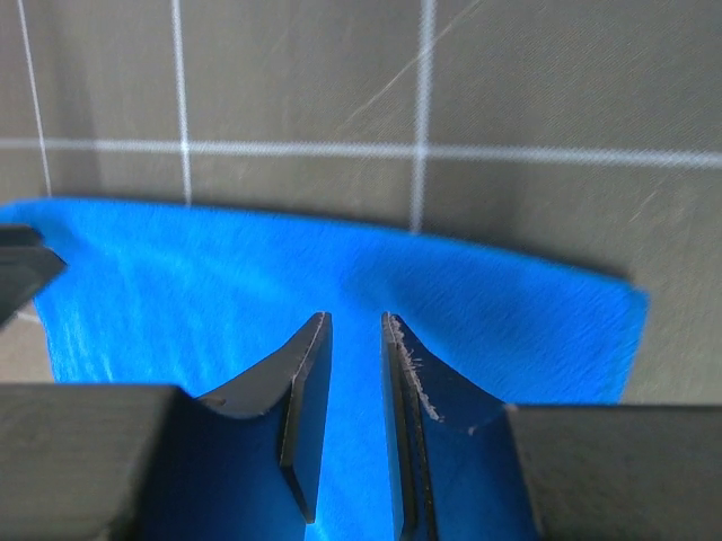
What's nearer the camera in this picture, the point at column 62, row 362 or the point at column 446, row 52?
point at column 446, row 52
Depth reading at the point at column 539, row 95? Give it in cm. Round it.
13
Along the viewing direction, how far away is the point at column 701, row 389? Give it in cm. Round it.
13
